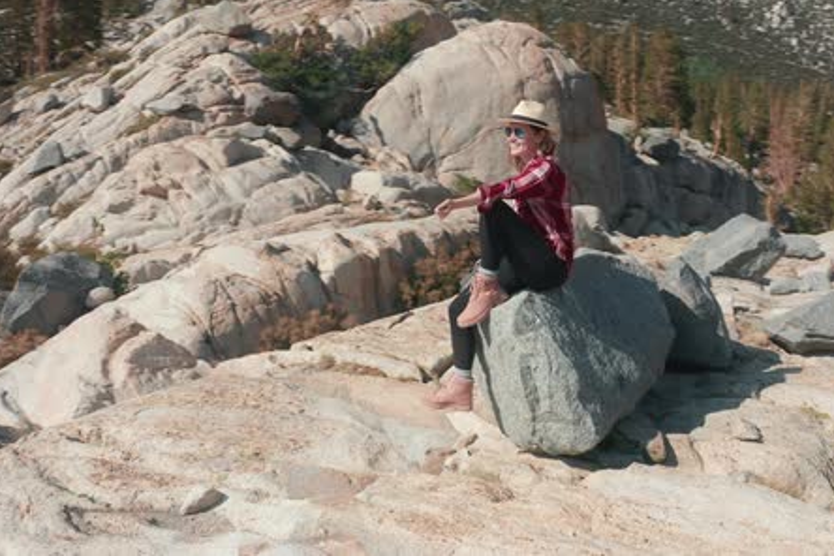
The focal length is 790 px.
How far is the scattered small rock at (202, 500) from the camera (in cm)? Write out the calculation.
Opposite edges: (179, 513), (224, 493)
True size ≈ 35.6 cm
Size in pixels = √((224 - 179)² + (513 - 493)²) = 49 px
Distance = focal length · true size / size in pixels = 790 · 35.6 / 49 = 574.0 cm
